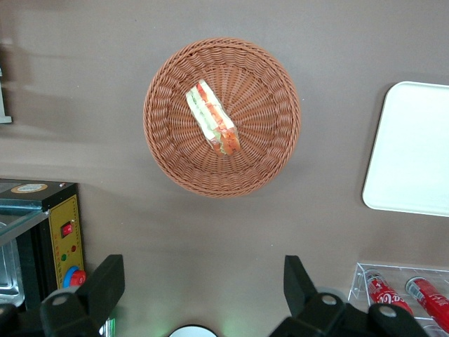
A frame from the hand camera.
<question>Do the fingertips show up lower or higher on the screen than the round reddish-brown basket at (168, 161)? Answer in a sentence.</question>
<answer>The fingertips are lower in the photo.</answer>
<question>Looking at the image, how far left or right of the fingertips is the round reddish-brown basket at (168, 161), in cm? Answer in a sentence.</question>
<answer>Laterally, the round reddish-brown basket at (168, 161) lies away from the gripper tips by 10.1 centimetres to the left.</answer>
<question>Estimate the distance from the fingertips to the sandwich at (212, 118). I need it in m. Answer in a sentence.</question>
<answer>The gap from the gripper tips to the sandwich at (212, 118) is around 0.327 metres.</answer>
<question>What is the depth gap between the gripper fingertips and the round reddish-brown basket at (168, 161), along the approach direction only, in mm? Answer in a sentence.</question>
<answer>The approach depth from the fingertips to the round reddish-brown basket at (168, 161) is about 386 millimetres.</answer>
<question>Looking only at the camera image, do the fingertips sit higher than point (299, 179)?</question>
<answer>No.</answer>
